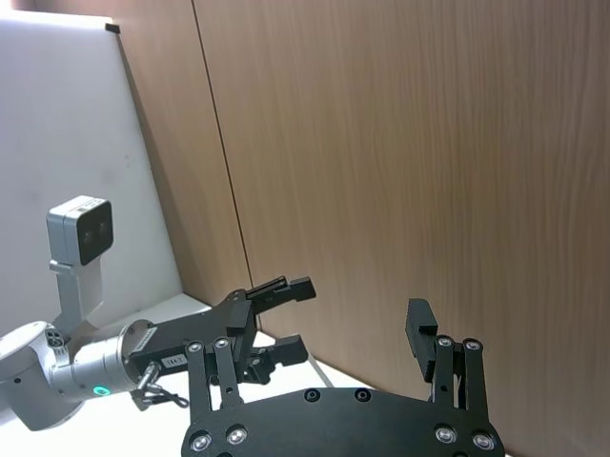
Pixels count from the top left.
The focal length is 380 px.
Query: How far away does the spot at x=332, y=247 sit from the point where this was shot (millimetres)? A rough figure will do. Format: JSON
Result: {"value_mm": 539}
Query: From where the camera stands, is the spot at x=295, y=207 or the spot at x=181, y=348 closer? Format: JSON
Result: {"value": "spot at x=181, y=348"}
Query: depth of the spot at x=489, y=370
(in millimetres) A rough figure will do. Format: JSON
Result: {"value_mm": 412}
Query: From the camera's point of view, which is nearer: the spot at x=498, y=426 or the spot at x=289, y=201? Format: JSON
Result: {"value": "spot at x=498, y=426"}
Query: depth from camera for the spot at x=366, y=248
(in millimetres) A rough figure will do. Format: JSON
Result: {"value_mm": 491}
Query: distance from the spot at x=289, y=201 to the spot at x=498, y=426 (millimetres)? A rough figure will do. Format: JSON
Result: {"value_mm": 395}
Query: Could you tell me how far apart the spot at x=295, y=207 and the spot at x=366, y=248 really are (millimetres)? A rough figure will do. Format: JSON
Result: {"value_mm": 136}
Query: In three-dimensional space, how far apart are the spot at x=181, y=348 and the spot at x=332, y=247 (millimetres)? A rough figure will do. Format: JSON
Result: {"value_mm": 295}
